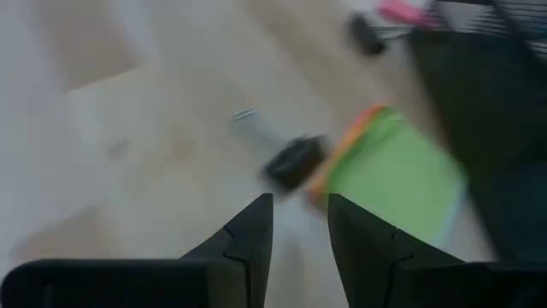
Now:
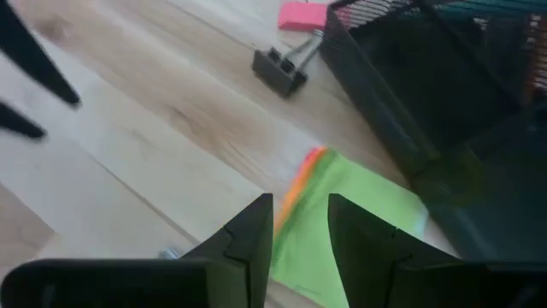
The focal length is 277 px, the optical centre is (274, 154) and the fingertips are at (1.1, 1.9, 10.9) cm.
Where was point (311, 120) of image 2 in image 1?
[383, 80]
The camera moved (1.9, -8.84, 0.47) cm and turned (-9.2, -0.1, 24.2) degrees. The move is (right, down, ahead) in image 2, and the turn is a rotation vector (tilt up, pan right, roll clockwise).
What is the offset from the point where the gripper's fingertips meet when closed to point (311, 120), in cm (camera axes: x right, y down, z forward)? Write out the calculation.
Match in image 1: (383, 80)
Lens distortion: small
Without the rotation = (383, 80) rotated by (9.2, 0.1, -24.2) degrees = (339, -11)
Disparity in y = -11 − 120 = -131 px
Pixels from centre = -11 − 154 = -165 px
Depth = (focal length × move down − pixels from centre × move ahead) ÷ disparity = (277 × (-8.84) − (-165) × 0.47) ÷ (-131) = (-2448.68 − (-77.55)) ÷ (-131) = -2371.13 ÷ (-131) = 18.1 cm
Right of the camera = (x − centre x) × depth ÷ focal length = (311 − 274) × 18.1 ÷ 277 = 2.4 cm
Down from the camera = (y − centre y) × depth ÷ focal length = (120 − 154) × 18.1 ÷ 277 = -2.2 cm
Offset = (right, down, depth) − fingertips = (2.4, -2.2, 18.1) − (1.1, 1.9, 10.9) = (1.3, -4.1, 7.2) cm
Would closing now pinch that exact spot? no
